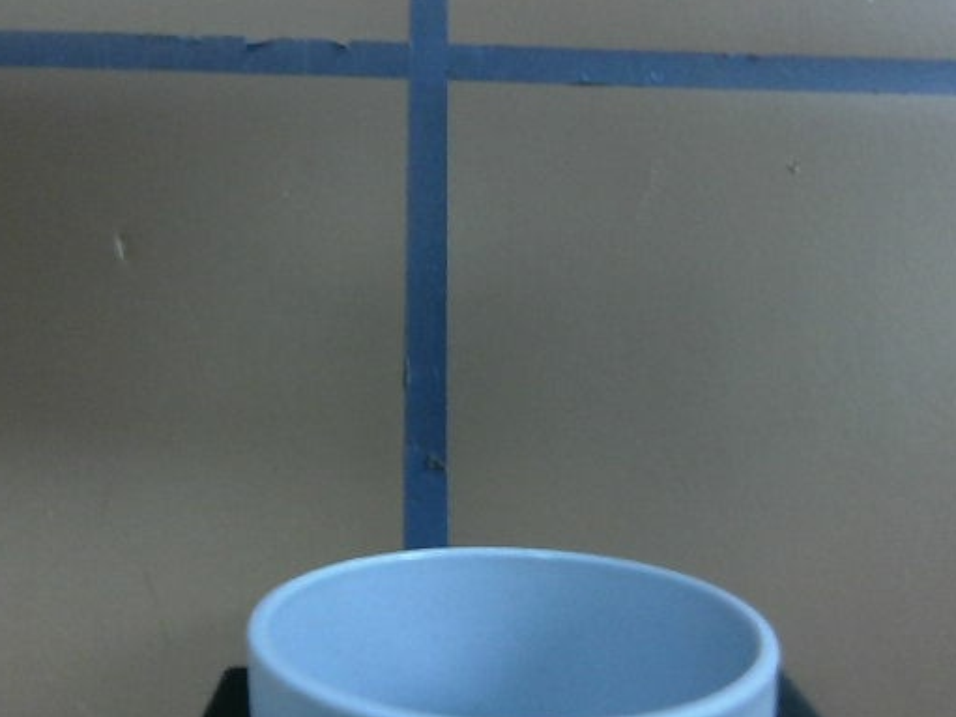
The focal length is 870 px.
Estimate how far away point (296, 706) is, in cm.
11.6
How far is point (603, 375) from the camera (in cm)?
20.6
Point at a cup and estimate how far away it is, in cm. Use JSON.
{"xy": [436, 687], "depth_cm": 15.6}
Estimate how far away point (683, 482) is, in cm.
20.3
